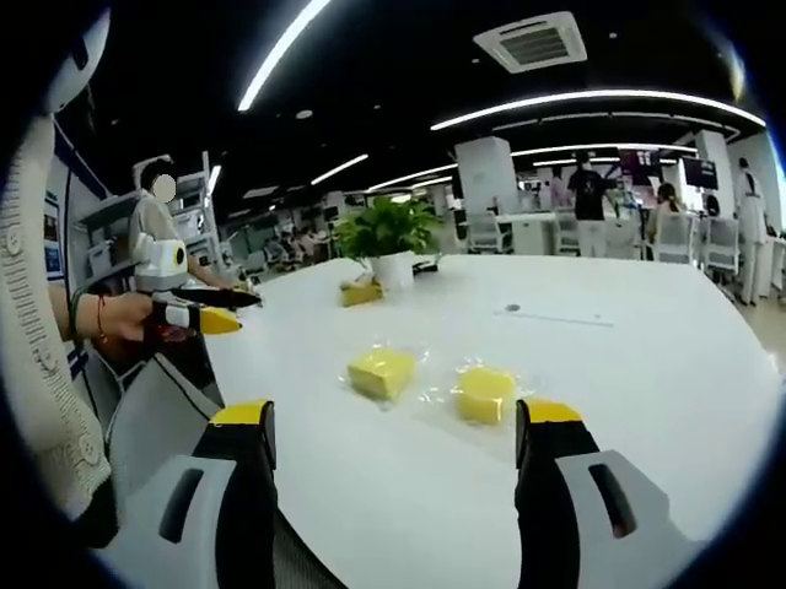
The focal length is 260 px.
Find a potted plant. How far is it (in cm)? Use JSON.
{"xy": [388, 232], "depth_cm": 80.0}
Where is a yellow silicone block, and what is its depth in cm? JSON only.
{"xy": [486, 389], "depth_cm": 28.8}
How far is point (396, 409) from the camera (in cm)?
33.9
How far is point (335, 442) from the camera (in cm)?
28.9
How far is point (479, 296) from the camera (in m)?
0.70
